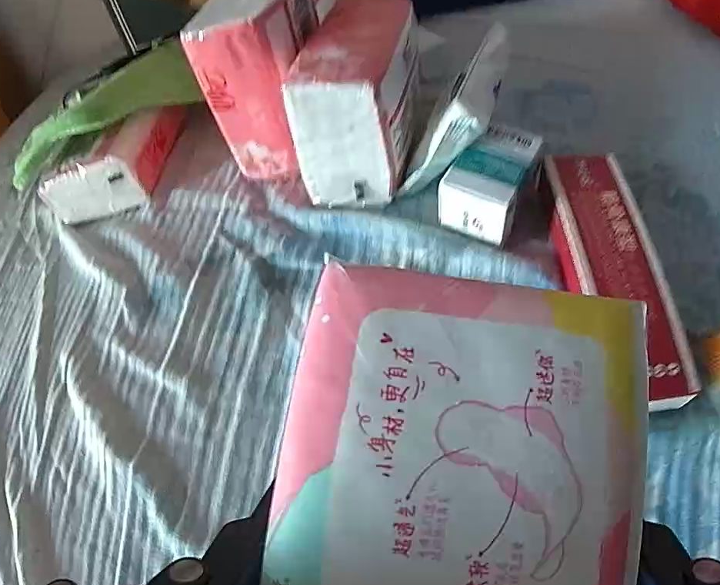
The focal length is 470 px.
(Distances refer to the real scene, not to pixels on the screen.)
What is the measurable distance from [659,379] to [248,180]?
26.6 cm

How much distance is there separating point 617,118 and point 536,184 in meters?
0.110

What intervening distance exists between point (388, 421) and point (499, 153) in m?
0.190

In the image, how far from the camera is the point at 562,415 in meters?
0.078

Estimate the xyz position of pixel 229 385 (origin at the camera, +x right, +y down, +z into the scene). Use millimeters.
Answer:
(-66, 44, 228)

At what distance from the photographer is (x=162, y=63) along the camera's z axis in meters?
0.310

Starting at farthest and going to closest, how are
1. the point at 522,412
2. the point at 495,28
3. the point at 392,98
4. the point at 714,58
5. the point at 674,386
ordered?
the point at 714,58, the point at 495,28, the point at 392,98, the point at 674,386, the point at 522,412

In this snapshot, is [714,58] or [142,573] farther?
[714,58]

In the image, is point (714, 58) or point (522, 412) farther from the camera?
point (714, 58)

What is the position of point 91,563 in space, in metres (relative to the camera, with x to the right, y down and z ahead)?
(-0.151, 0.133, 0.190)

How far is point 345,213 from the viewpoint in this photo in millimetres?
270

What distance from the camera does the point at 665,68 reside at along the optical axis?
12.61 inches

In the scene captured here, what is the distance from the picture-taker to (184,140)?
0.340m

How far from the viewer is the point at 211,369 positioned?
234 mm

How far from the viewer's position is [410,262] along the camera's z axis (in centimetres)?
24.8

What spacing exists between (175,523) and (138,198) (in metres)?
0.219

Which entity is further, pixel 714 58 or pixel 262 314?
pixel 714 58

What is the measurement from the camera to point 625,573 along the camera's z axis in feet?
0.205

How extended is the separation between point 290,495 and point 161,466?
0.540 ft

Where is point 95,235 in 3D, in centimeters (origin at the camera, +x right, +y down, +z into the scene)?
(-19.8, -4.7, 31.0)

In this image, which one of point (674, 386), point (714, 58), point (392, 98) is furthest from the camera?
point (714, 58)

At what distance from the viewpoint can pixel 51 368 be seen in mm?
260

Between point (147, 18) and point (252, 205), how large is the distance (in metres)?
0.345
